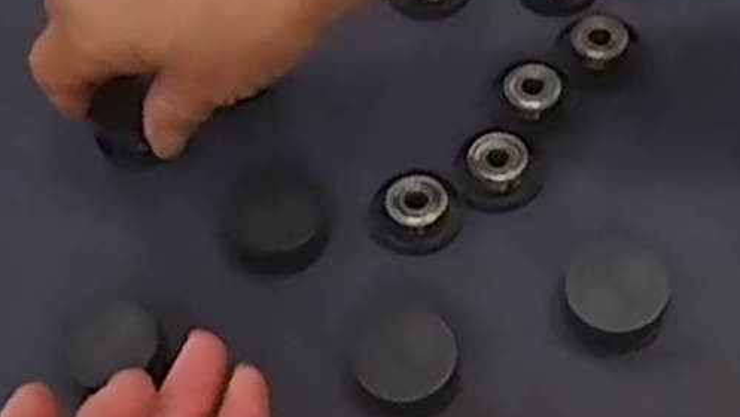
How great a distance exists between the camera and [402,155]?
39.5cm

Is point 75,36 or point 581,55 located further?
point 581,55

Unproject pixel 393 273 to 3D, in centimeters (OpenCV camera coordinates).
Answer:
(0.8, 2.2, 37.1)

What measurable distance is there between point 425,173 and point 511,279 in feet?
0.168

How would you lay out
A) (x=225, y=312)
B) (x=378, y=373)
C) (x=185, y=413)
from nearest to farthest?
(x=185, y=413) → (x=378, y=373) → (x=225, y=312)

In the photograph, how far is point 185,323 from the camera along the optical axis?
370 millimetres

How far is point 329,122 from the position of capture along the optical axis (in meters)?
0.406

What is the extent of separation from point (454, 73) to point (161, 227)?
12.4cm

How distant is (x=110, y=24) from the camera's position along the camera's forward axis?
33.4 centimetres

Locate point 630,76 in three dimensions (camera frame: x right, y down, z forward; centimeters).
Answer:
(9.9, -5.0, 41.0)

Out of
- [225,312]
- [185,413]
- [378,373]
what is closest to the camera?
[185,413]

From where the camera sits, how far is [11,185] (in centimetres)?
41.8

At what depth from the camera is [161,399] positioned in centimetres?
30.0

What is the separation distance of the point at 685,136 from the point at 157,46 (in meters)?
0.195

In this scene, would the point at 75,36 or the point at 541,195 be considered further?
the point at 541,195

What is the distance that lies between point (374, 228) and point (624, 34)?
0.121m

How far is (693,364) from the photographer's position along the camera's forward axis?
341 mm

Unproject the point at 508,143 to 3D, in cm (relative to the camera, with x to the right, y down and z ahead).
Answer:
(5.0, -2.3, 38.7)

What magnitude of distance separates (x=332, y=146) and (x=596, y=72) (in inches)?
4.09

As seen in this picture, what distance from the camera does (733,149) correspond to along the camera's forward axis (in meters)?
0.395

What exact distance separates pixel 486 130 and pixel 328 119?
0.059m

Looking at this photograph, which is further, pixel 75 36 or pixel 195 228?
pixel 195 228

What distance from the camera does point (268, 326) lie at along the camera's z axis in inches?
14.45
